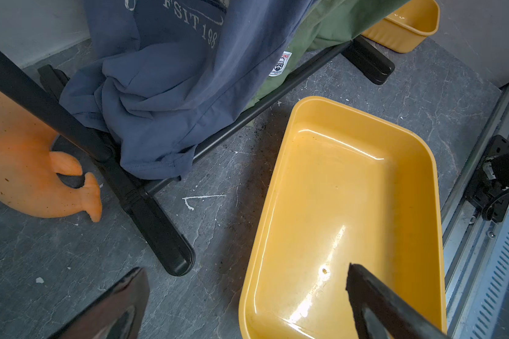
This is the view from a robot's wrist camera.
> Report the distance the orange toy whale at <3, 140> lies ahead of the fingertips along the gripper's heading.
17.3 cm
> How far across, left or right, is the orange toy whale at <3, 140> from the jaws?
left by 29.7 cm
